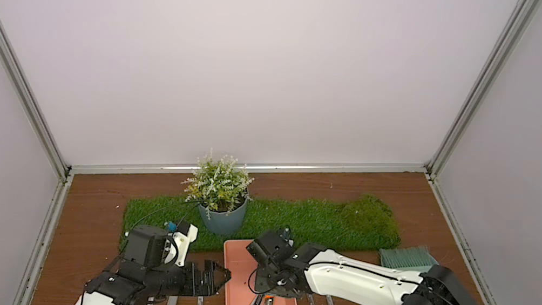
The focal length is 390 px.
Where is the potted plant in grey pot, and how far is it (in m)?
(219, 184), 0.949 m
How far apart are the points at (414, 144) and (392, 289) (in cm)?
80.3
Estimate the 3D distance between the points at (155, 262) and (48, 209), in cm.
69.7
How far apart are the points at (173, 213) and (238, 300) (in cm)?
32.4
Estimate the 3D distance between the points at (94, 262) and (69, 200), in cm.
25.3
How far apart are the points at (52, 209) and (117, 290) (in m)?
0.73
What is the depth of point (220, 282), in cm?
74.9
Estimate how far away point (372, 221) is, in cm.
104.1
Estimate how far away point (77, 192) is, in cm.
120.6
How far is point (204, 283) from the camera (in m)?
0.72
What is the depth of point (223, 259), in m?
0.93
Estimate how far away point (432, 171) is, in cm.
123.9
